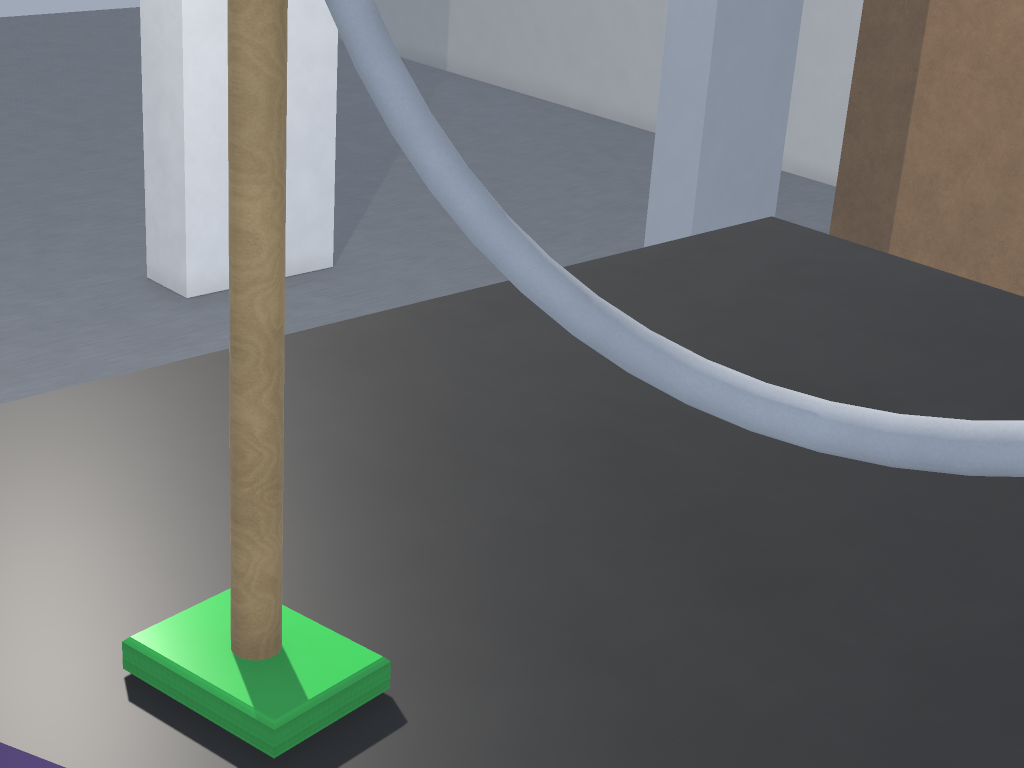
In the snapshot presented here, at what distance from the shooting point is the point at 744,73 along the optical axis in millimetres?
2368

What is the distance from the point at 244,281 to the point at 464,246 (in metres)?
2.736

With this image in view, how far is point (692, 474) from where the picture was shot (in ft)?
2.397

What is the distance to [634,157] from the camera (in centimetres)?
397.3

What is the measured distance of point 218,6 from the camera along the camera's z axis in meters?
2.666

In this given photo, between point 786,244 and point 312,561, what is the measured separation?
54.3 cm

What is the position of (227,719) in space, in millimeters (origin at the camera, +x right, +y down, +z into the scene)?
(-94, 111, 520)

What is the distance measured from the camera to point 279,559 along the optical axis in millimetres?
529

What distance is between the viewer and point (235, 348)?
1.628ft

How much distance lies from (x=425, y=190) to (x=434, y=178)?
317.2 cm

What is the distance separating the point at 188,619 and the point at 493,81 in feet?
13.832

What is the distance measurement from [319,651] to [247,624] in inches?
1.12

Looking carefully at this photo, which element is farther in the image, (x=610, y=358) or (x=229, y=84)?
(x=229, y=84)

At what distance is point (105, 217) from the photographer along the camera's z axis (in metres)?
3.234

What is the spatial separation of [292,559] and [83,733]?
0.134m

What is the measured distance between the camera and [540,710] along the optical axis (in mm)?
547

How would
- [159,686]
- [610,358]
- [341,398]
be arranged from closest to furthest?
[610,358] < [159,686] < [341,398]

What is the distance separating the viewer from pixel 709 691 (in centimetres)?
56.5

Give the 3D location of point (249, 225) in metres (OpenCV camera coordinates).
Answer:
(-0.080, -0.048, 0.478)

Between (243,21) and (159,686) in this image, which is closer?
(243,21)

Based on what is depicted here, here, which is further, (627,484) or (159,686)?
(627,484)

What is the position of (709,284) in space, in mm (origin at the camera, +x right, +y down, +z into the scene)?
(124, -62, 986)

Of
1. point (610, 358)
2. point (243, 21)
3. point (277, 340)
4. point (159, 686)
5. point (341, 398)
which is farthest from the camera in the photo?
point (341, 398)
